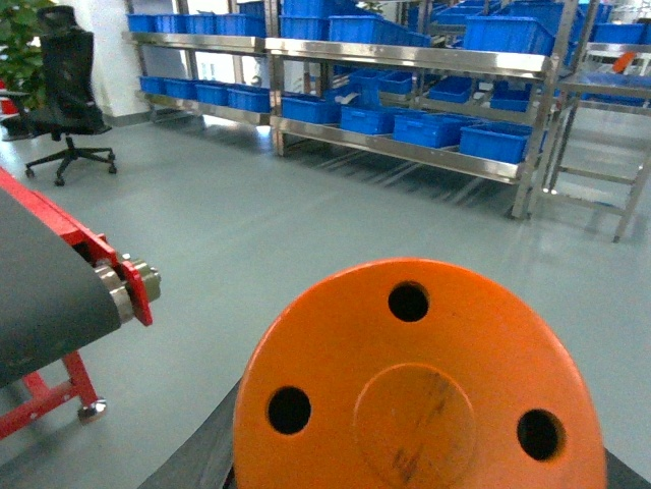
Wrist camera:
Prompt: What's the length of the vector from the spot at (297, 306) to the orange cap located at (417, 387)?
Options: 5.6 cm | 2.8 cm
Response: 2.8 cm

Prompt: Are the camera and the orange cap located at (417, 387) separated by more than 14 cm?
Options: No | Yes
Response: No

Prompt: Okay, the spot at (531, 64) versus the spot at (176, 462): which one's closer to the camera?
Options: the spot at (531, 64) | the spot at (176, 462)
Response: the spot at (176, 462)

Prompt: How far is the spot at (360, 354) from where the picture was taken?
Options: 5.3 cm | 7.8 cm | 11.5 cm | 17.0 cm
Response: 7.8 cm

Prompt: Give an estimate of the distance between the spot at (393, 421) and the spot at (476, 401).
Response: 1.5 cm

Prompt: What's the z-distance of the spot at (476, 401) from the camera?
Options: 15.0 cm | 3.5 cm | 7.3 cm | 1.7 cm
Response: 7.3 cm

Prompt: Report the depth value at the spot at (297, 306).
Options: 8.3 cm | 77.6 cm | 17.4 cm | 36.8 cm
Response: 8.3 cm

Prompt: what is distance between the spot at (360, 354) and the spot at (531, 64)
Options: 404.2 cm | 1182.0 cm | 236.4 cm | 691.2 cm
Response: 236.4 cm

